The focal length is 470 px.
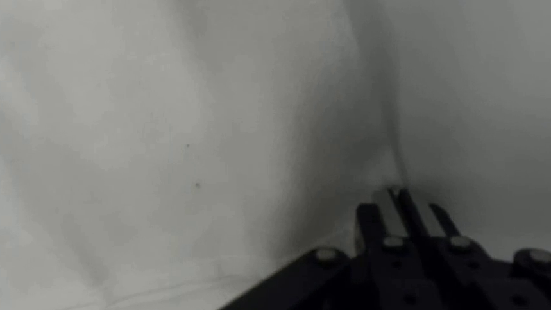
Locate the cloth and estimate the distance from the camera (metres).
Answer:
[155,99], 0.171 metres

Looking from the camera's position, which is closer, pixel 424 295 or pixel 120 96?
pixel 424 295

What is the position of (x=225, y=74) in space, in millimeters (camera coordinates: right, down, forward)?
(-16, -27, 160)

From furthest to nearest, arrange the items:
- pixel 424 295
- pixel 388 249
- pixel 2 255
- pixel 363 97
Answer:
pixel 2 255
pixel 363 97
pixel 388 249
pixel 424 295

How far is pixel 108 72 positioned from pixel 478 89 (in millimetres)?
124

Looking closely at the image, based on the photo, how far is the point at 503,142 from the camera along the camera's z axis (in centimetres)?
14.8

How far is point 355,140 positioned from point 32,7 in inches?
4.58

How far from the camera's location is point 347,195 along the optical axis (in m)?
0.172

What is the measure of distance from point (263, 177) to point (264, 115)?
0.026 m

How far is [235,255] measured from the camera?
0.199 metres

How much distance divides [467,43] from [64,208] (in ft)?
0.564

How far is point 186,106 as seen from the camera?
0.555ft

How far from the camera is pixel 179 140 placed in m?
0.177

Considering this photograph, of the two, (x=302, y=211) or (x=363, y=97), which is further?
(x=302, y=211)

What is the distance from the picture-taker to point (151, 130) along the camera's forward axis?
7.01 inches

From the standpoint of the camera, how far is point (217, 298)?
0.215m

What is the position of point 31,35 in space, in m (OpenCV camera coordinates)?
(-0.083, -0.041, 0.170)

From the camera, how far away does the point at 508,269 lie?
0.391ft
